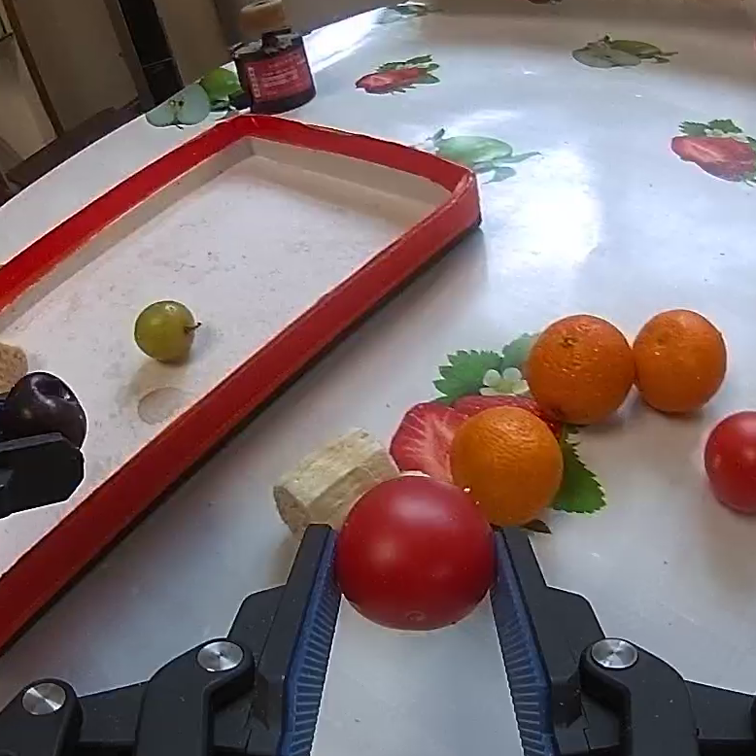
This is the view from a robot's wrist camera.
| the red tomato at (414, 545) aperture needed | 3 centimeters |
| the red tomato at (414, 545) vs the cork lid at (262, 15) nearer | the red tomato |
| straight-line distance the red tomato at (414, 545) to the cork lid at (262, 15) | 42 centimeters |
